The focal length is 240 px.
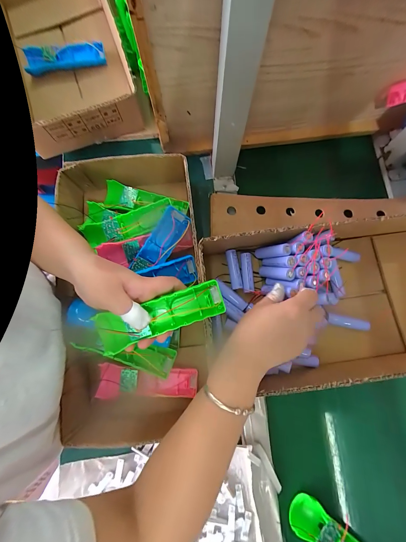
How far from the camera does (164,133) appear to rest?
1.353 feet

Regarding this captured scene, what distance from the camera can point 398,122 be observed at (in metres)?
0.463

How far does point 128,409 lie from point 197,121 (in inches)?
19.09

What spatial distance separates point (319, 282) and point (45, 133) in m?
0.502

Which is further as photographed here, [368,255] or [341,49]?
[368,255]

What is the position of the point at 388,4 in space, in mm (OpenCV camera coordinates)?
(205, -295, 265)

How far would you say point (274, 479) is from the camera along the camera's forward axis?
38.1cm

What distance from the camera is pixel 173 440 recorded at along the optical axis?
0.254 m

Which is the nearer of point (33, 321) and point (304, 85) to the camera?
point (33, 321)

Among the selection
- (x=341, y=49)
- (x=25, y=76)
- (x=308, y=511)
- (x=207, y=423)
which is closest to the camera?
(x=207, y=423)

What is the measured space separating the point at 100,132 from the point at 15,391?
418 mm

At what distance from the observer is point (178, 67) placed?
0.311 metres

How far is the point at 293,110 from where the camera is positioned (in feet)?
1.350

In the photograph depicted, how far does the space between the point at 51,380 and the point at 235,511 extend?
1.128 ft

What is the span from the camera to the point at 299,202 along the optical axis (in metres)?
0.459

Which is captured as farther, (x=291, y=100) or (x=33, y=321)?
(x=291, y=100)

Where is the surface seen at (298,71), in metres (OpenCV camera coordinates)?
(0.136, -0.284, 0.342)

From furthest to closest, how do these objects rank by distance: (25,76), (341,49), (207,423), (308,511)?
(25,76), (308,511), (341,49), (207,423)

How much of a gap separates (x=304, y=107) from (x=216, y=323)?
1.316ft

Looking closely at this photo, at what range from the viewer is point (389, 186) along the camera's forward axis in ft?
1.582

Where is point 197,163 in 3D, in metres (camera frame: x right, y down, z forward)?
(-0.011, -0.219, 0.490)

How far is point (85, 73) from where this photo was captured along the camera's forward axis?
1.558ft

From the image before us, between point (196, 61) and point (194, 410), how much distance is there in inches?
16.52
